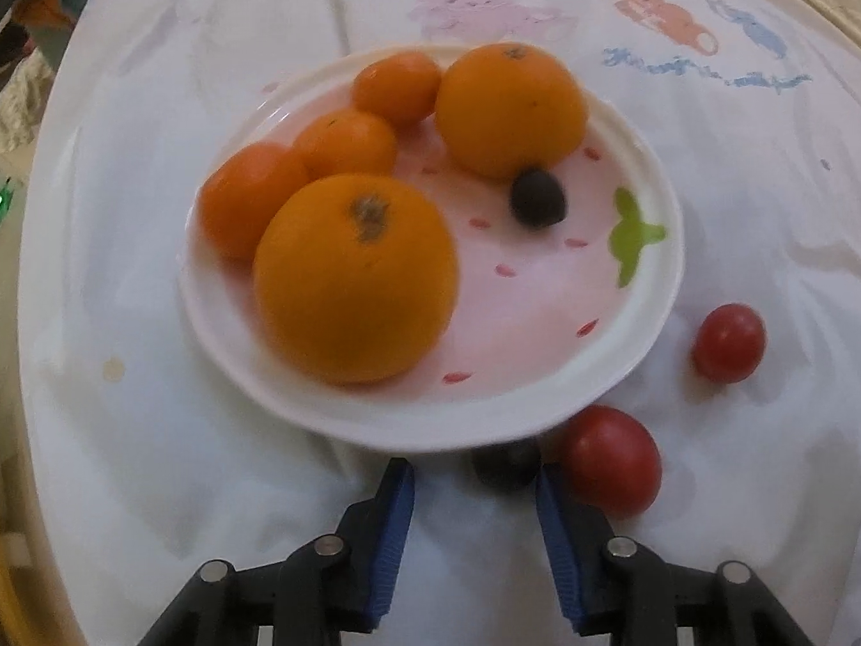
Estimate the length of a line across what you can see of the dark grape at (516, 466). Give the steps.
Physical size: about 2.1 cm
Edges: (475, 473), (541, 462)
Size in the image = sqrt((541 - 475)^2 + (473 - 462)^2) = 67 px
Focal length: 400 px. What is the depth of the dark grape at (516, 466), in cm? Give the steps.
Distance = focal length * physical size / size in the image = 400 * 2.1 / 67 = 12.5 cm
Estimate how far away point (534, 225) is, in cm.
14.7
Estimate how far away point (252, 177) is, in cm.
10.3
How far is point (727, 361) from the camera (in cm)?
12.6
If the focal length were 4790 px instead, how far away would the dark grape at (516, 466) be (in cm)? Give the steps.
Distance = focal length * physical size / size in the image = 4790 * 2.1 / 67 = 150.1 cm
